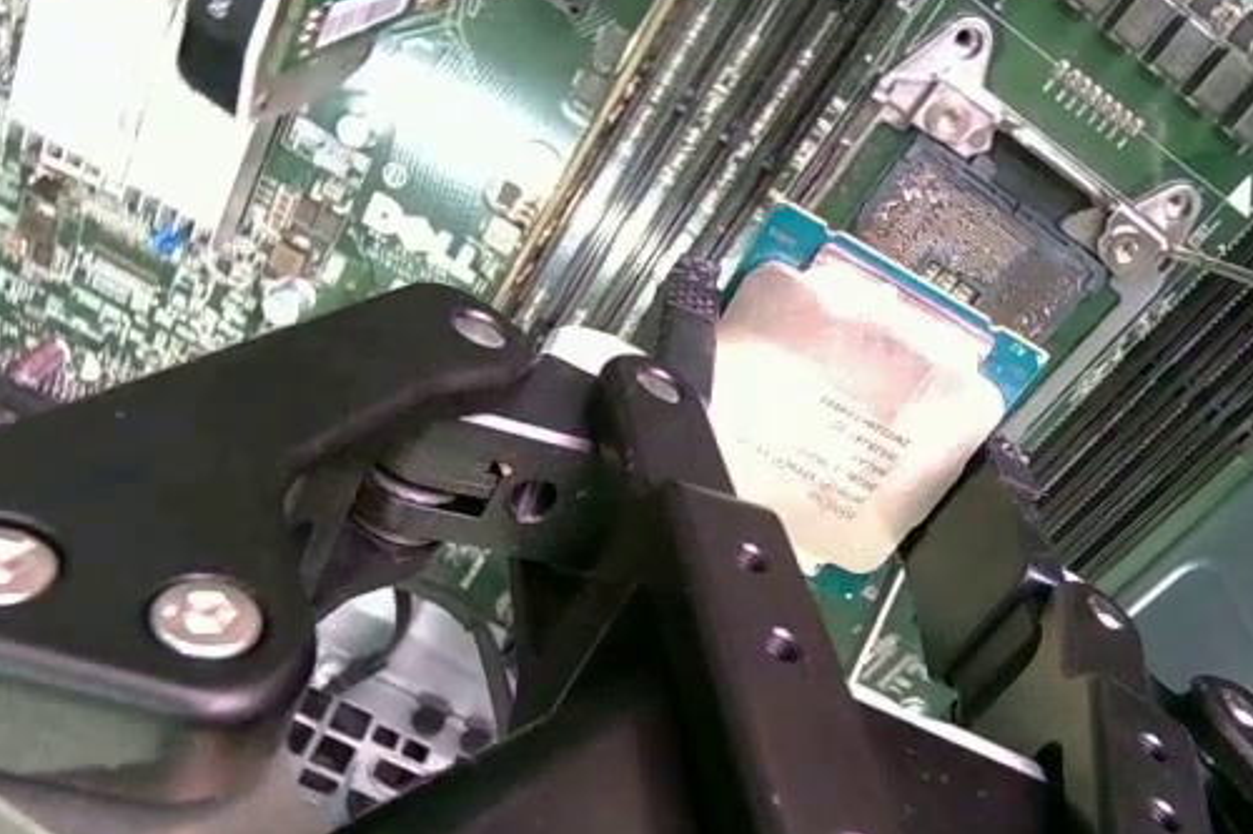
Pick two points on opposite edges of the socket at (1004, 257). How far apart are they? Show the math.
Actual size ~ 5.1 cm
Edges: (882, 180), (1079, 304)
Size in pixels = sqrt((1079 - 882)**2 + (304 - 180)**2) = 233 px
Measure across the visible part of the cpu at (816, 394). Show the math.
Actual size ~ 4.2 cm
Edges: (718, 335), (956, 478)
Size in pixels = sqrt((956 - 718)**2 + (478 - 335)**2) = 278 px
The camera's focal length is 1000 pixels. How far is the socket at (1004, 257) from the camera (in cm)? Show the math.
Depth = focal length * actual size / size in pixels = 1000 * 5.1 / 233 = 21.9 cm
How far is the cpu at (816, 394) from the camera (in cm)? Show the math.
Depth = focal length * actual size / size in pixels = 1000 * 4.2 / 278 = 15.1 cm
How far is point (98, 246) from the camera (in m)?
0.222
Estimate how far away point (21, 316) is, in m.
0.233
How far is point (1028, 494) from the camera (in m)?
0.142
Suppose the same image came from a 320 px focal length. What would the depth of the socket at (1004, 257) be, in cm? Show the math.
Depth = focal length * actual size / size in pixels = 320 * 5.1 / 233 = 7.0 cm
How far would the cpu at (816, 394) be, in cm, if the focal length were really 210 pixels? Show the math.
Depth = focal length * actual size / size in pixels = 210 * 4.2 / 278 = 3.2 cm
